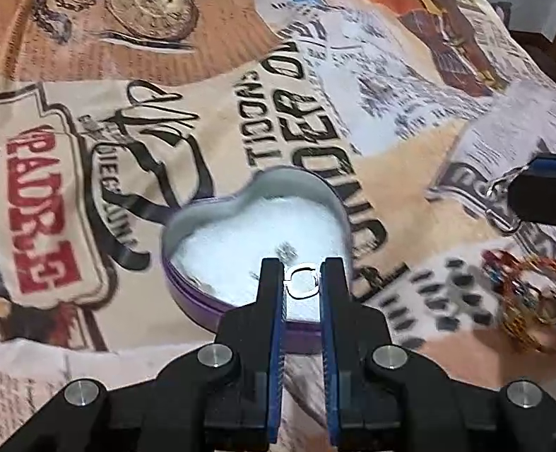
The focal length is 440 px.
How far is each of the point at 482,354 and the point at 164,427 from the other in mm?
160

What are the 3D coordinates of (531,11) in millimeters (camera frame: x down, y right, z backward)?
(-1052, 1293, -1732)

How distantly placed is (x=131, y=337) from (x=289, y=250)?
9.5 centimetres

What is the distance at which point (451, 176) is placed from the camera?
0.257 m

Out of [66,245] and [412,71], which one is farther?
[412,71]

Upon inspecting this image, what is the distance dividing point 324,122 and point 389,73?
0.399 ft

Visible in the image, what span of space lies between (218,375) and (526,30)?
7.892 ft

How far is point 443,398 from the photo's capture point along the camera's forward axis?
7.1 centimetres

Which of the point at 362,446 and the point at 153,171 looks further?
the point at 153,171

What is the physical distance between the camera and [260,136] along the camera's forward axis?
0.300 meters

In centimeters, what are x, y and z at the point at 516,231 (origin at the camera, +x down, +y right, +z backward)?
(0.7, 14.0, -22.9)

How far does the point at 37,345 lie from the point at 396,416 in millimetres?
186

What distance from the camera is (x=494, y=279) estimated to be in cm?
20.5

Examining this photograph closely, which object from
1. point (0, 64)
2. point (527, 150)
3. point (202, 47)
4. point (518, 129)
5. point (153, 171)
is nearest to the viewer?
point (153, 171)

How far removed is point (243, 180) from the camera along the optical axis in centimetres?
28.1

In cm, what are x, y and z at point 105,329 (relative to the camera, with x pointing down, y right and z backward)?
(5.7, -9.1, -21.4)

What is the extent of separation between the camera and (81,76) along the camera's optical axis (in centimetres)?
40.2

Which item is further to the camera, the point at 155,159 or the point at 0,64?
the point at 0,64

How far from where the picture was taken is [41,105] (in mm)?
386

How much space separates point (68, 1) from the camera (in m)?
0.400

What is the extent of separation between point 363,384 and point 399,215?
193 mm

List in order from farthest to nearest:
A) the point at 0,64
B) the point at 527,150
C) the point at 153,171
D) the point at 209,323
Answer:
the point at 0,64 → the point at 527,150 → the point at 153,171 → the point at 209,323

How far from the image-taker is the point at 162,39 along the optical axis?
46.3 cm
